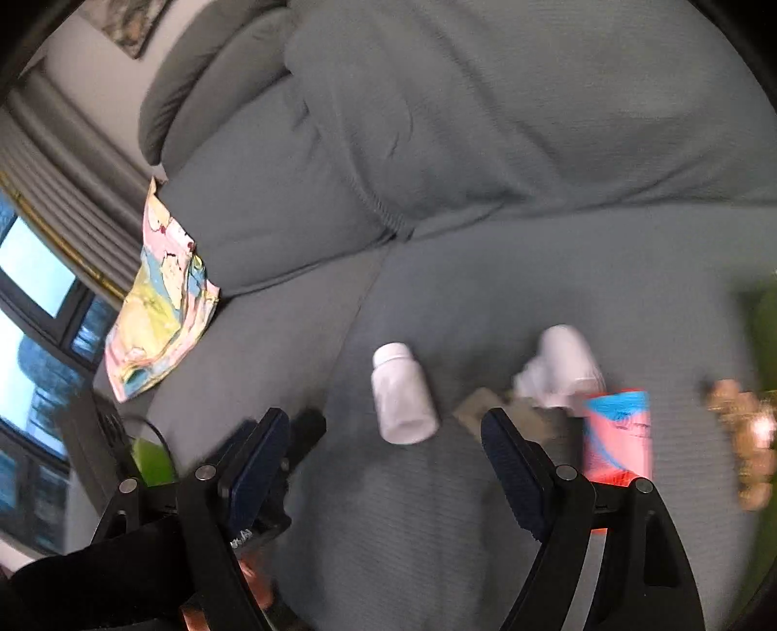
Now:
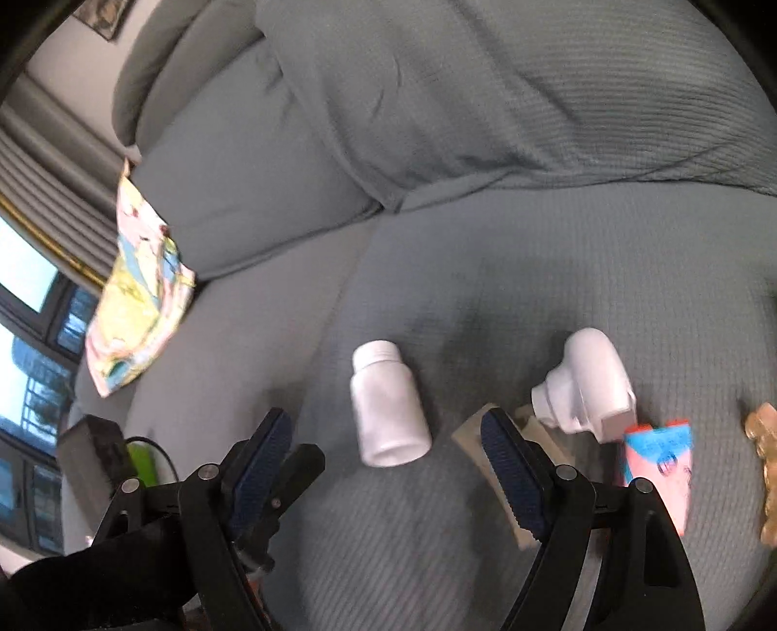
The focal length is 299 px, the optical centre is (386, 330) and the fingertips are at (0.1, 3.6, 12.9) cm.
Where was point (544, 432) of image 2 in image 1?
[529, 411]
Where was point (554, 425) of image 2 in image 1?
[537, 405]
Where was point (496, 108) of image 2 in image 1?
[493, 153]
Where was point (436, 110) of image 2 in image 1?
[442, 153]
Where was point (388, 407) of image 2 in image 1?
[402, 394]
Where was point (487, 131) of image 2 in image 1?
[485, 170]
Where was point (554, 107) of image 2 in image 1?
[541, 149]
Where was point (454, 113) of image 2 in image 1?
[457, 156]
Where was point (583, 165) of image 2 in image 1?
[567, 195]
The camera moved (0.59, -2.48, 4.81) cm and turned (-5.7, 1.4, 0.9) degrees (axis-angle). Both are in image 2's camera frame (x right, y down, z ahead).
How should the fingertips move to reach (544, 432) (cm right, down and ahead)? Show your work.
Same point in image 1: (529, 411)
Lens distortion: too large to triangulate
Depth ~ 14.0 cm
Right of the camera ~ 8.7 cm
Down from the camera ~ 5.6 cm
From the fingertips = (right, down, depth) - fingertips = (8.7, 5.6, 14.0) - (0.1, 3.6, 12.9) = (8.6, 2.0, 1.1) cm
If I closed now, would that point be between the fingertips? no
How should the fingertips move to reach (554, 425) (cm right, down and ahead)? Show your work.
Same point in image 1: (537, 405)
Lens distortion: too large to triangulate
Depth ~ 13.3 cm
Right of the camera ~ 8.9 cm
Down from the camera ~ 5.0 cm
From the fingertips = (right, down, depth) - fingertips = (8.9, 5.0, 13.3) - (0.1, 3.6, 12.9) = (8.8, 1.4, 0.4) cm
If I closed now, would that point be between the fingertips? no
